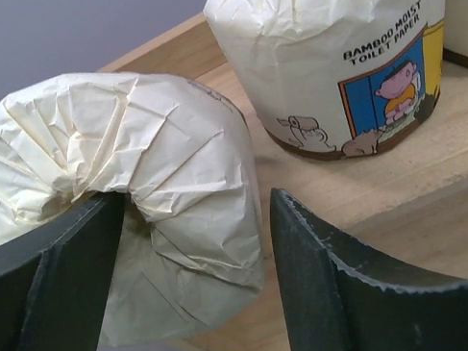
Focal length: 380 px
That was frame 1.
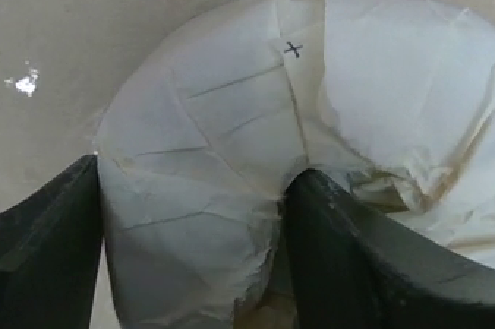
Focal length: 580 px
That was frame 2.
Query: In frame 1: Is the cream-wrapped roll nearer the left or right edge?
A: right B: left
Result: A
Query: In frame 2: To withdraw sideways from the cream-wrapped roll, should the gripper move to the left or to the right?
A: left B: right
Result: A
